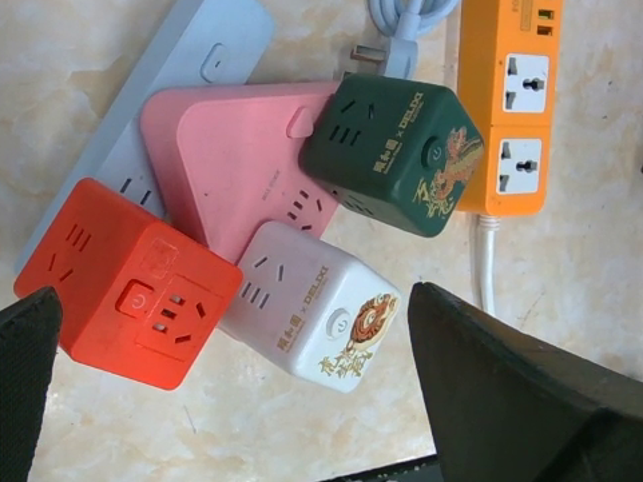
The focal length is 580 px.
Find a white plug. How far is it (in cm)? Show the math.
Position in the image: (313, 309)
Endpoints: (279, 365), (337, 249)
Span in the image = sqrt((337 - 279)**2 + (365 - 249)**2) = 130 px
Actual span ~ 5.4 cm
Distance = focal length * actual span / span in the image = 580 * 5.4 / 130 = 24.1 cm
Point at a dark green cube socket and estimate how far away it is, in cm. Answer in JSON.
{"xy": [392, 152], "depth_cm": 24.5}
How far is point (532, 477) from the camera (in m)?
0.089
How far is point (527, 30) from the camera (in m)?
0.339
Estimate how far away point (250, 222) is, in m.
0.276
